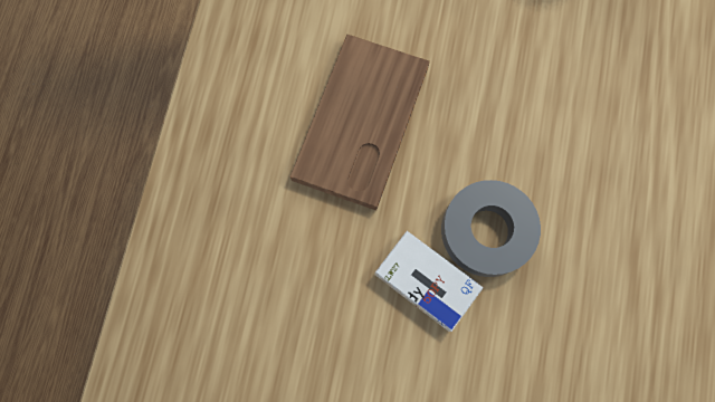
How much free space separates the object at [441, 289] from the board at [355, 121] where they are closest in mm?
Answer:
29mm
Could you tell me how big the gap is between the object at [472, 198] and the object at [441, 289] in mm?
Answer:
5mm
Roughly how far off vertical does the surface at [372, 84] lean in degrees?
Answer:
90 deg
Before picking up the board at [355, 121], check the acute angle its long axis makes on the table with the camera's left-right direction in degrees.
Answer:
70 deg
